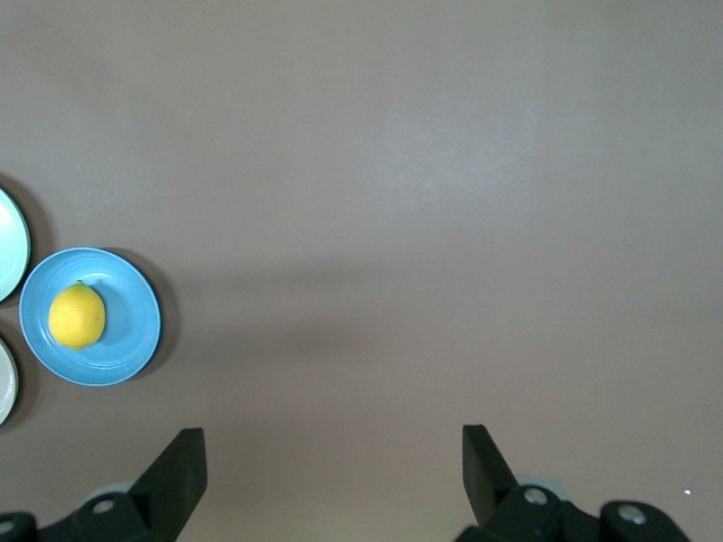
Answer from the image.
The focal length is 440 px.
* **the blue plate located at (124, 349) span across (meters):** 0.201
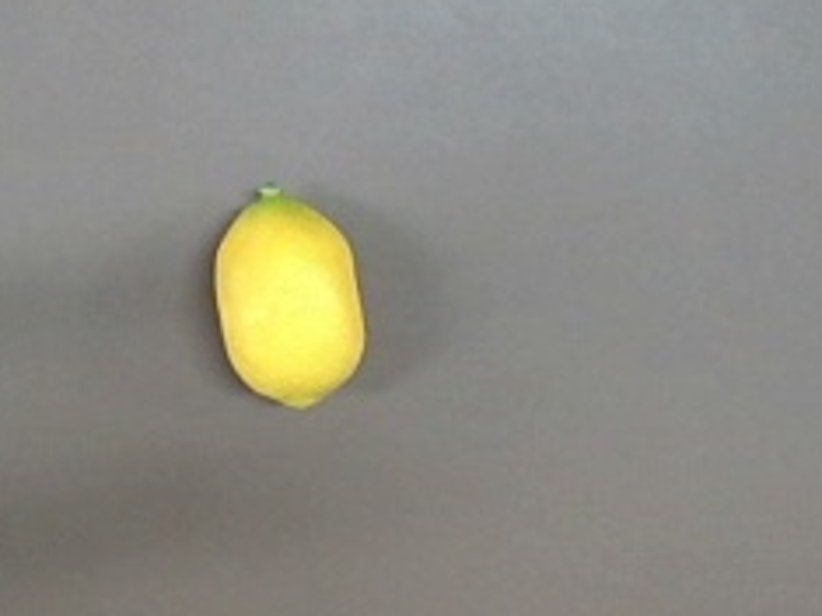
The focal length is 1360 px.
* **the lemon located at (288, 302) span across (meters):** 0.057
